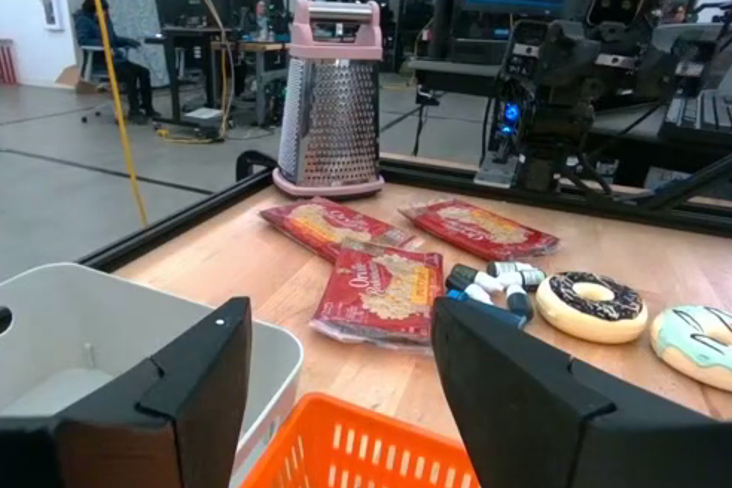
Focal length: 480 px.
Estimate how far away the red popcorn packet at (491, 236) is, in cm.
59.1
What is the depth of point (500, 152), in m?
0.789
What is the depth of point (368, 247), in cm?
49.5
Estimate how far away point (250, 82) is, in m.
4.922
